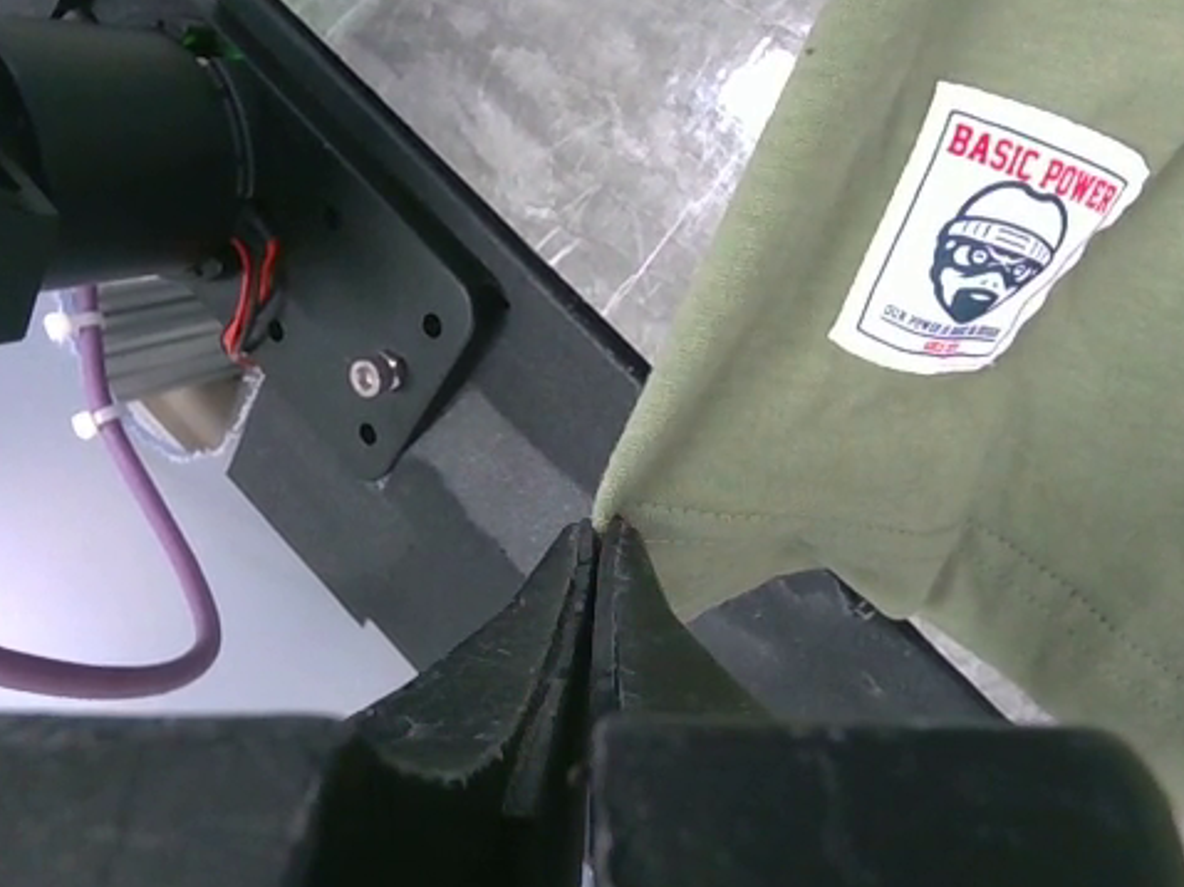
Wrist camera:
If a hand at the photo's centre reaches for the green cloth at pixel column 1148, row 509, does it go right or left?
Right
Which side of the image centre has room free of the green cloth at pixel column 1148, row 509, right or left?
Left
